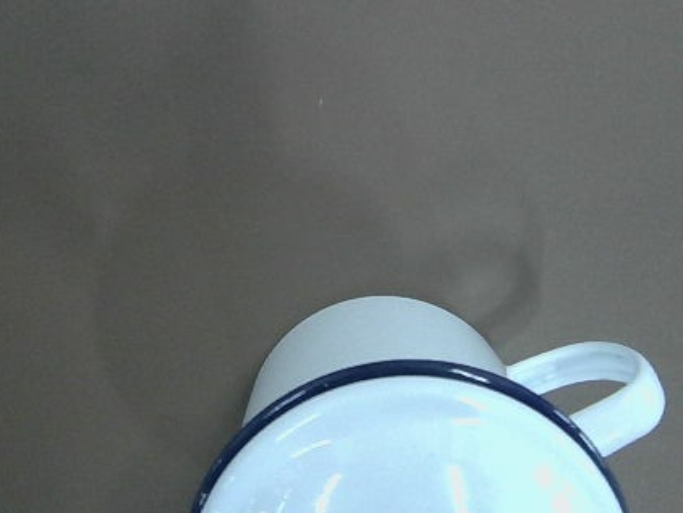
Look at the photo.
Of the pair the point at [233, 419] and the point at [470, 508], the one farther out is the point at [233, 419].
Measured in 3D, the distance from the point at [397, 395] to the point at [457, 298] is 11 cm.
Comparing the point at [397, 395] and the point at [165, 314], the more distant object is the point at [165, 314].
From the lens, the point at [457, 298] is about 28 cm away.
From the viewpoint of this photo, the point at [272, 162] is 27 cm away.
